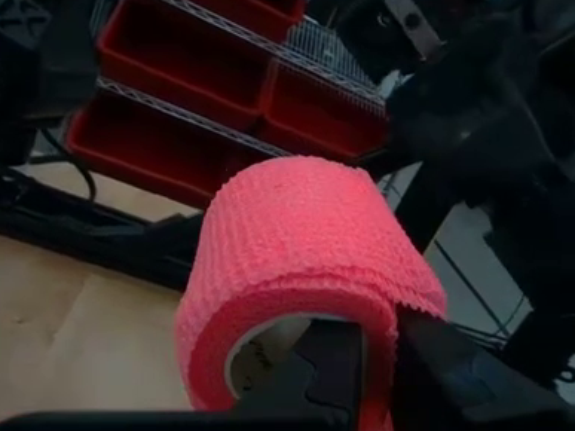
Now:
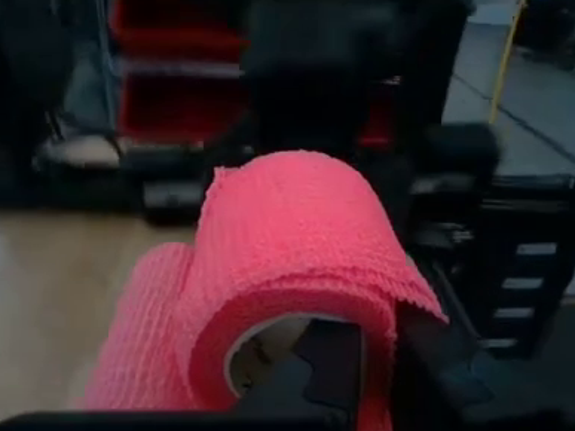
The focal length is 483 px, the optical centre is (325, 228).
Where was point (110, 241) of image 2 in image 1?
[61, 284]
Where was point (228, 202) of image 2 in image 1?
moved
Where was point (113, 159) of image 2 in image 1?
[84, 192]
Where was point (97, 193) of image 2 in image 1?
[61, 228]
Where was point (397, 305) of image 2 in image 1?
on the gripper
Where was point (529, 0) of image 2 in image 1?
hidden
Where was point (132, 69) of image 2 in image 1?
[104, 87]
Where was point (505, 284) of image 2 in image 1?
hidden
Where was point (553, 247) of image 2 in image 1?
hidden
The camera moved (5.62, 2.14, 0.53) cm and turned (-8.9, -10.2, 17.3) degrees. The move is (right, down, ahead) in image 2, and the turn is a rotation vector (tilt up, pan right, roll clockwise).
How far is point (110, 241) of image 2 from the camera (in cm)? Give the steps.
In image 1: (61, 284)
Lens distortion: small
Without the rotation = (61, 284) rotated by (8.9, 10.2, -17.3) degrees = (181, 265)
Disparity in x = 181 - 110 = 71 px
Pixels from centre = 181 - 325 = -144 px
Depth = (focal length · move right - pixels from centre · move ahead) / disparity = (483 · 5.62 - (-144) · 0.53) / 71 = (2714.46 - (-76.32)) / 71 = 2790.78 / 71 = 39.3 cm
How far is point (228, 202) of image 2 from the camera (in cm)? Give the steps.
In image 1: it moved, so can't triangulate
Depth by eye ≈ 10.8 cm
